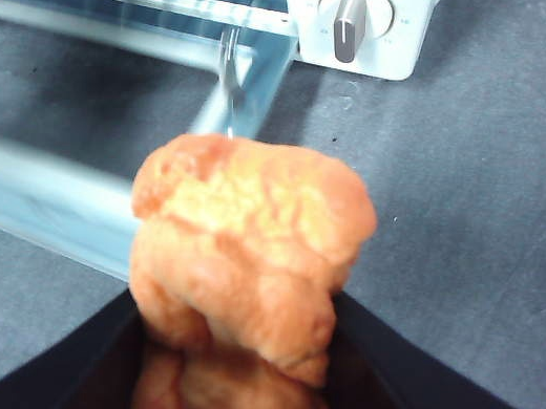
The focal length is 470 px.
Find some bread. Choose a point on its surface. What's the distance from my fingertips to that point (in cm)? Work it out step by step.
Where the fingertips would meet: at (233, 287), depth: about 12.3 cm
Bread: at (248, 239), depth: about 8.8 cm
Ahead = object depth - fingertip depth = 8.8 - 12.3 = -3.5 cm
Right of the fingertips: about 0.2 cm
Down from the fingertips: about -1.7 cm
Total distance = sqrt(ahead^2 + right^2 + down^2) = sqrt((-3.5)^2 + 0.2^2 + (-1.7)^2) = 3.9 cm
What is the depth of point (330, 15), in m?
0.242
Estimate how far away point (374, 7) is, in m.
0.225
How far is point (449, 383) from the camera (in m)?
0.073
